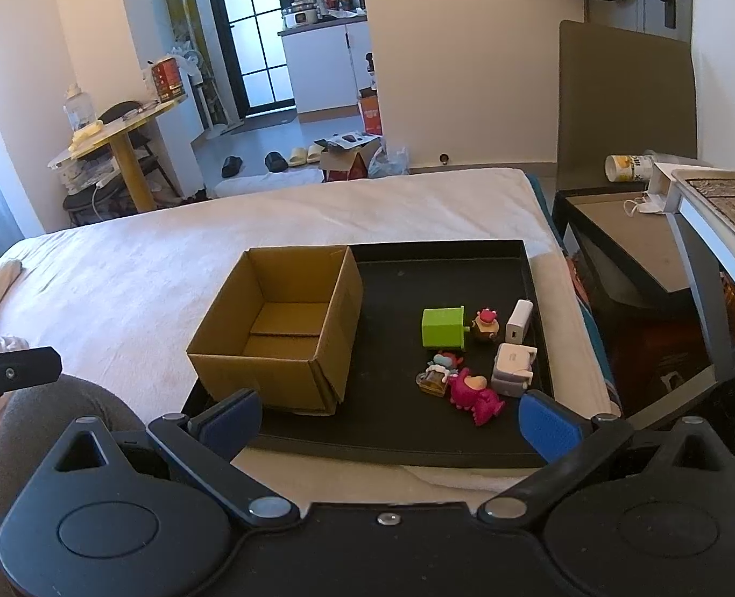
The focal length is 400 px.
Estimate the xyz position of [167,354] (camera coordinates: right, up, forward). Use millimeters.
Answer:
(-295, -82, 534)

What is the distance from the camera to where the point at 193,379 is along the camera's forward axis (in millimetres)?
491

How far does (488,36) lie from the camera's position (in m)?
1.292

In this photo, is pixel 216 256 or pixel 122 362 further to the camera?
pixel 216 256

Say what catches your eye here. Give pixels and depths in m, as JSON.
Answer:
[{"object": "white shelf", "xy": [728, 242], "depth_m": 0.210}, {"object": "black side table", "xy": [631, 232], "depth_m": 0.596}, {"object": "green cube", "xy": [443, 327], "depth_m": 0.435}, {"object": "black tray", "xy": [432, 275], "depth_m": 0.568}, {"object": "pink toy", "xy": [472, 396], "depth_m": 0.381}]

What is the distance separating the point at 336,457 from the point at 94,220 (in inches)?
67.19

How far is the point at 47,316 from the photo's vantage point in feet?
2.272

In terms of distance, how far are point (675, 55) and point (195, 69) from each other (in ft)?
10.631

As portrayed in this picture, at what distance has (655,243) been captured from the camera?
56.1 cm

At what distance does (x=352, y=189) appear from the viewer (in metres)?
0.829

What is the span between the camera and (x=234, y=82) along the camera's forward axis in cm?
297.9

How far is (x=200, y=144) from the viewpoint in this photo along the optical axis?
2.836 m

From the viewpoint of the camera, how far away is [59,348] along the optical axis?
0.596 m

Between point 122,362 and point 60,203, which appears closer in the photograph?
point 122,362

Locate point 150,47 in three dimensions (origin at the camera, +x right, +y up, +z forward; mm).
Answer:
(-1092, 1231, 1482)

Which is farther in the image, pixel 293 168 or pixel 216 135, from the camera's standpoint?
pixel 216 135

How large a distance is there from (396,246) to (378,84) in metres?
1.218

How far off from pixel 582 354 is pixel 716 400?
0.377m
